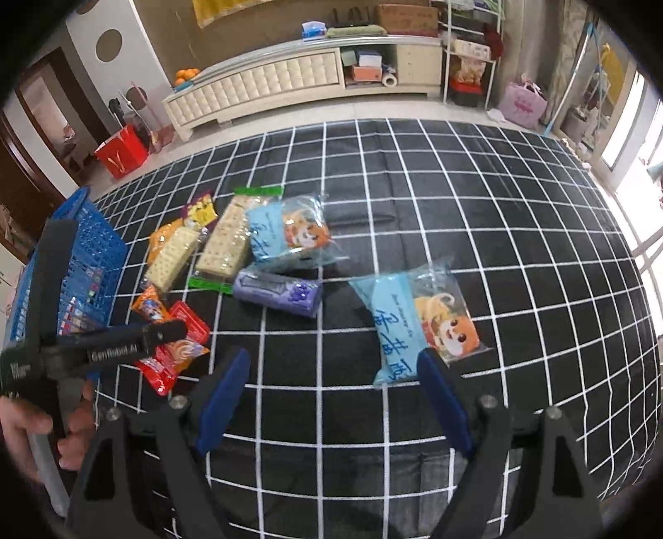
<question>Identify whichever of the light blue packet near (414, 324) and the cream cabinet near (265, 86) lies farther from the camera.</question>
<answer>the cream cabinet</answer>
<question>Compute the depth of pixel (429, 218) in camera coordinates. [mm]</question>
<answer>236 mm</answer>
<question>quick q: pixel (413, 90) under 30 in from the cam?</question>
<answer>no</answer>
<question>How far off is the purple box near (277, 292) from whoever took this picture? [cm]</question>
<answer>20.0 cm</answer>
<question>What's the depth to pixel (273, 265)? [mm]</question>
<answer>203 mm</answer>
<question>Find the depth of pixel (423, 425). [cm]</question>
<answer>15.6 cm</answer>
